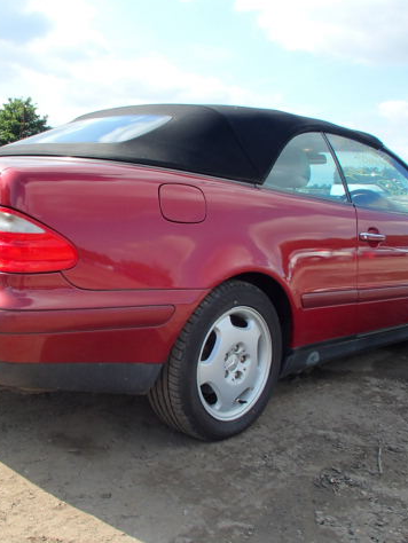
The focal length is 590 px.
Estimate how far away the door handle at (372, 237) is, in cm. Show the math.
Edges: (358, 235), (386, 239)
Physical size ≈ 12.8 cm
Size in pixels = √((386 - 358)² + (239 - 235)²) = 28 px
Depth = focal length × physical size / size in pixels = 590 × 12.8 / 28 = 269.7 cm
